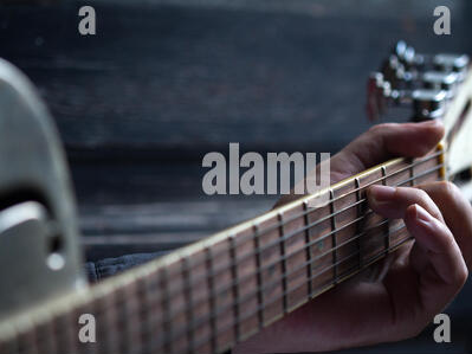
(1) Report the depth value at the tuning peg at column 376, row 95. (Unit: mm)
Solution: 501
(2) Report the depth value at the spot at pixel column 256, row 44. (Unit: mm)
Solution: 604
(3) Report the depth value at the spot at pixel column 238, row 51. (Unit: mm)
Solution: 598
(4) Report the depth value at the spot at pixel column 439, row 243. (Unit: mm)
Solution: 426
